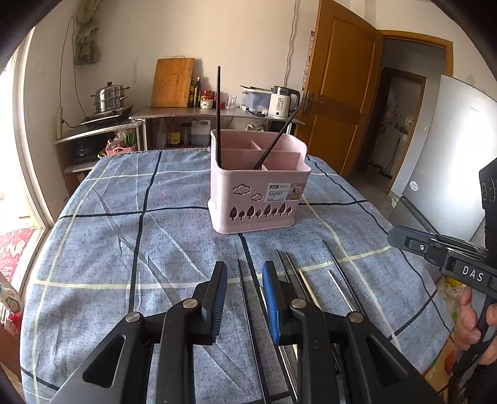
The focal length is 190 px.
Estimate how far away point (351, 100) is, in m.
1.254
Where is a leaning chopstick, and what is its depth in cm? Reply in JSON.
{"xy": [276, 140], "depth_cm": 27.4}
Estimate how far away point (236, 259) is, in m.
0.262
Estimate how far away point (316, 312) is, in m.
0.068
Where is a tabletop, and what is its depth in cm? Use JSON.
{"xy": [93, 236], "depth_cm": 24.1}
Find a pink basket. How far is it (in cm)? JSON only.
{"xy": [257, 186], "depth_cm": 26.4}
